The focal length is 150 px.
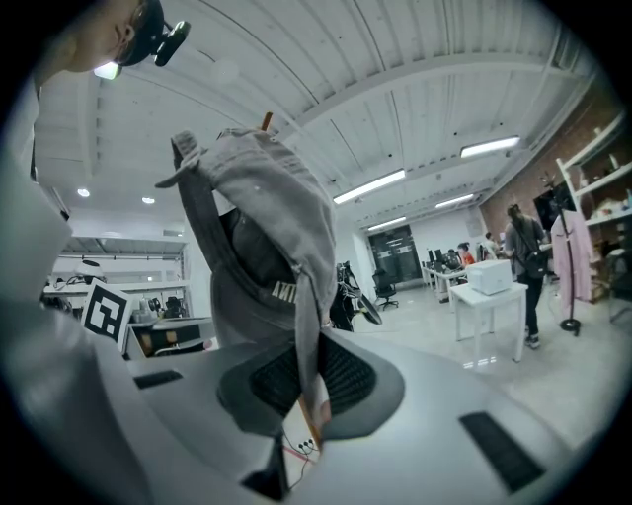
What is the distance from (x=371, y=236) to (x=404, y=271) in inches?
64.58

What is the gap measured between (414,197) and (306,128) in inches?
140.86

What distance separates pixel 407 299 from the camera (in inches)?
149.49

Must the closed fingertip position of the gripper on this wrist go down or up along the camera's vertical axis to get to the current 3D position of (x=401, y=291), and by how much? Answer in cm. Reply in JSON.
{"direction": "down", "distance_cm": 127.4}

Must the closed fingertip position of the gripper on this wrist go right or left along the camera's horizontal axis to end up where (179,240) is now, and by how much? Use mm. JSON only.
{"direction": "left", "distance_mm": 1344}

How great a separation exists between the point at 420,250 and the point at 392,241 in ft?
3.100

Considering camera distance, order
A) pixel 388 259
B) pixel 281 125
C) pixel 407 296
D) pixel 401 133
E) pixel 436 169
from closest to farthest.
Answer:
pixel 281 125
pixel 401 133
pixel 436 169
pixel 407 296
pixel 388 259

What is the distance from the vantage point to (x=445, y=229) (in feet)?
12.650

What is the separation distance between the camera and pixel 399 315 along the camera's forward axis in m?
2.945

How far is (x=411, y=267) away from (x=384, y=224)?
5.604 feet

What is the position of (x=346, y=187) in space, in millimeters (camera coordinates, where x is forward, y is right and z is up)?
(2741, 565, 1283)

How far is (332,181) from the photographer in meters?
2.467

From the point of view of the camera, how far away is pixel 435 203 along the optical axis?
3457mm

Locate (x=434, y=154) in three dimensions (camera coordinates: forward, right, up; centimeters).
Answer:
(188.9, 203.6, 171.8)

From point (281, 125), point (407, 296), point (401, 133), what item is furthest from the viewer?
point (407, 296)

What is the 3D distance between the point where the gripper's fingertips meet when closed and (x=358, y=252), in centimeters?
425.5

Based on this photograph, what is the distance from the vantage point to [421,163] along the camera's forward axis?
2.139 meters

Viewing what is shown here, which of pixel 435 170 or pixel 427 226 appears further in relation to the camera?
pixel 427 226

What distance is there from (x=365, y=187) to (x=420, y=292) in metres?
3.811

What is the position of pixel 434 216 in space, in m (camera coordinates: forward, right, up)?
(4.009, 3.760, 1.194)

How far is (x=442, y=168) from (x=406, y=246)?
279.6 centimetres

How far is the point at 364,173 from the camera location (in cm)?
234.3

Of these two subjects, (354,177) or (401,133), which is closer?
(401,133)

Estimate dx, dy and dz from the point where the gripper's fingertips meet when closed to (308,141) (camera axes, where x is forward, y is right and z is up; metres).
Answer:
(1.436, -0.096, 1.401)

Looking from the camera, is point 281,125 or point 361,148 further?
point 361,148

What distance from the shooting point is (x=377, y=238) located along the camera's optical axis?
15.938 ft

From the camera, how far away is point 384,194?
316.5 centimetres
